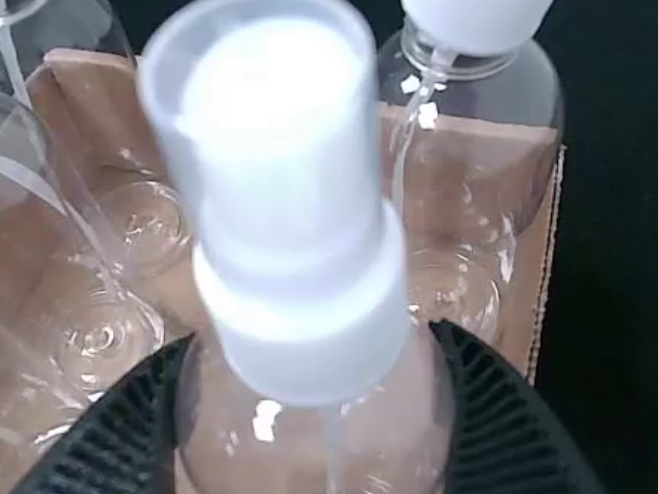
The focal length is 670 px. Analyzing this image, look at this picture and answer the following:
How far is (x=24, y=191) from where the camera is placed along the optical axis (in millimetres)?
131

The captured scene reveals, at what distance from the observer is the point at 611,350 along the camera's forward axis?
0.187 m

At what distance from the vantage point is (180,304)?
209 millimetres

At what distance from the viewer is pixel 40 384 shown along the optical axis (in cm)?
19.8

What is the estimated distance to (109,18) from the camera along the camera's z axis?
157mm

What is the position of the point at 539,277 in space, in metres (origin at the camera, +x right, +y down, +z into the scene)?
(0.049, 0.007, 0.161)

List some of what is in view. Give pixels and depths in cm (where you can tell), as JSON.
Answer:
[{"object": "box floor", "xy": [183, 305], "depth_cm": 20.9}, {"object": "clear bottle", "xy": [286, 215]}]

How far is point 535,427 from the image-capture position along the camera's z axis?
0.104 meters

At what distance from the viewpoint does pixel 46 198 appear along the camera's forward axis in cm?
13.7

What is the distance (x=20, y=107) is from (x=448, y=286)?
0.125 metres

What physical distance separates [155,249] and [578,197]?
0.448 ft

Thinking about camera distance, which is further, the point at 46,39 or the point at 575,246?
the point at 575,246

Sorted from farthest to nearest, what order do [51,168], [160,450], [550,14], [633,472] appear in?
[550,14] > [633,472] > [51,168] > [160,450]

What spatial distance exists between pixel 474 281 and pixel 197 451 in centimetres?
11.7

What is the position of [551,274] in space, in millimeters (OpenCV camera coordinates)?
(66, 8, 203)

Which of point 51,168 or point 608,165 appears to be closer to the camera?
point 51,168

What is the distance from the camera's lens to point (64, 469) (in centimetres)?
9.5

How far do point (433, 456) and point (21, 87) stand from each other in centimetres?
11.9
